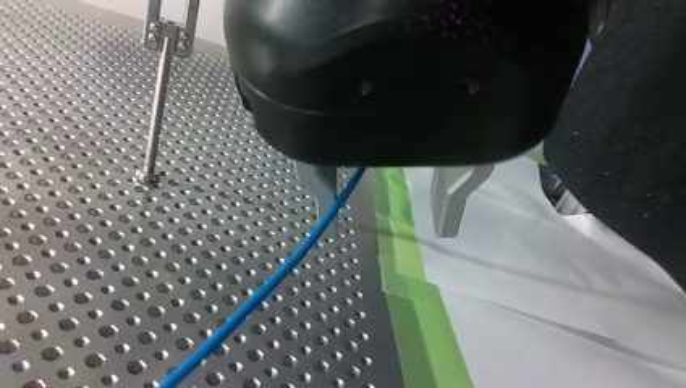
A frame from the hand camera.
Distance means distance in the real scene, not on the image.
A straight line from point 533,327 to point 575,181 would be 39.2 centimeters long.
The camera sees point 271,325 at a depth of 30.8 centimeters.
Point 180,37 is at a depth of 33.4 centimeters.
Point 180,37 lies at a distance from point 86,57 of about 27.1 centimeters.
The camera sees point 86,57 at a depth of 53.8 centimeters.
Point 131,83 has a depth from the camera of 52.2 centimeters.
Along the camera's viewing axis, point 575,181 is 73.0 centimeters out.
